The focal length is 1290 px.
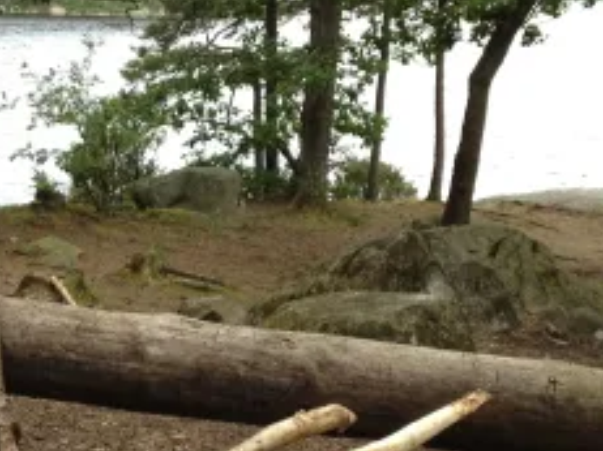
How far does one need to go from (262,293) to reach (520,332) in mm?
2857

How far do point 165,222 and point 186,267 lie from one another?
274cm

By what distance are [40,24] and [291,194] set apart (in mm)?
14721

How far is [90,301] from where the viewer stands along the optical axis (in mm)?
9678

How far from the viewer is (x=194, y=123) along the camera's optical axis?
17259mm

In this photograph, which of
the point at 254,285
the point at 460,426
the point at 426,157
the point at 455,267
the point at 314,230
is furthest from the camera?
the point at 426,157

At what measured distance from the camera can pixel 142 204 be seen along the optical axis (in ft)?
54.2

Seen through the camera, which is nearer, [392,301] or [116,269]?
[392,301]

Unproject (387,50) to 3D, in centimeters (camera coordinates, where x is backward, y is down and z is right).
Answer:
(-1607, -214, 104)

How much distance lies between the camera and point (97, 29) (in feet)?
70.3

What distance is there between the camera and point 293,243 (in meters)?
14.7

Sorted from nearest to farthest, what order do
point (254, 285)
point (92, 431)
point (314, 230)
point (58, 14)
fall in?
point (92, 431), point (254, 285), point (314, 230), point (58, 14)

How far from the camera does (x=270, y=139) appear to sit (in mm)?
16252

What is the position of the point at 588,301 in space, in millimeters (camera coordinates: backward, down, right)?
(-9814, 571, 2135)

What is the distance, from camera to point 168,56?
52.7 ft

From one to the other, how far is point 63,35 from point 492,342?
2546 centimetres

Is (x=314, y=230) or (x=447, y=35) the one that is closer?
(x=447, y=35)

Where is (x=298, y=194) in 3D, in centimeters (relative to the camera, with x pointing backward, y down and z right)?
(-1726, -41, -4)

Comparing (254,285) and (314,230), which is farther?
(314,230)

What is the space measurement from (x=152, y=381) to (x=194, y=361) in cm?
17

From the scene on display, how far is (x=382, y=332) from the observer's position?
286 inches

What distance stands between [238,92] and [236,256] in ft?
15.9

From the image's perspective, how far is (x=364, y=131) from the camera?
54.4 ft
